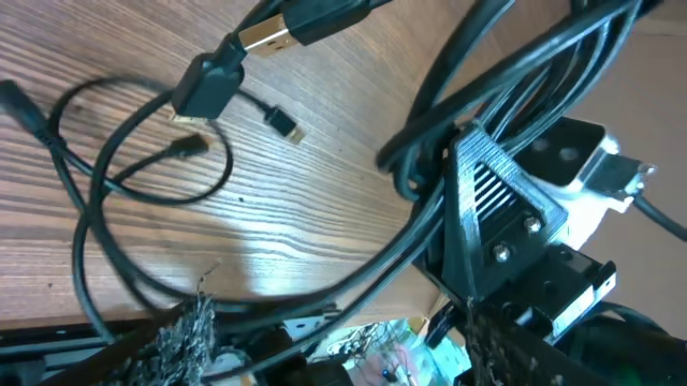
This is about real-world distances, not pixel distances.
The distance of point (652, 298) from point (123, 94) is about 85.7 cm.
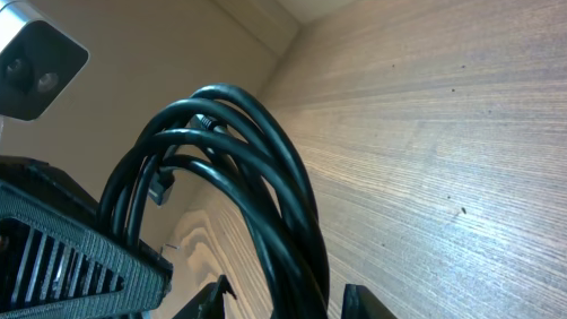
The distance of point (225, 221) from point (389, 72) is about 40.6 cm.
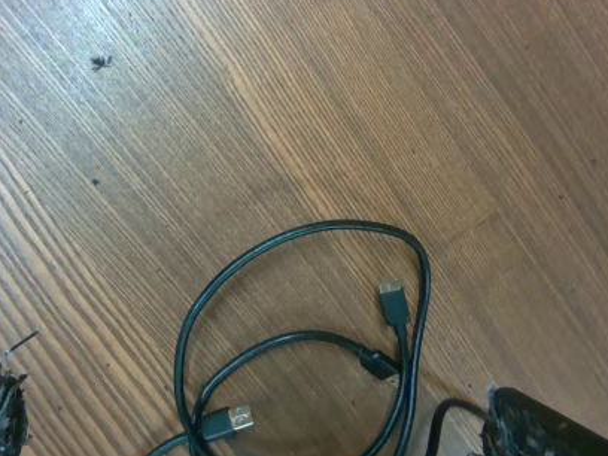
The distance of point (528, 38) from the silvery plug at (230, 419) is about 30.2 cm.
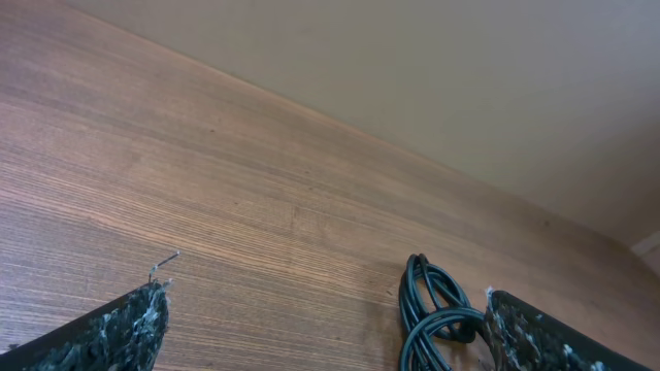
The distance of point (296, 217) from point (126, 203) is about 16.0 cm.
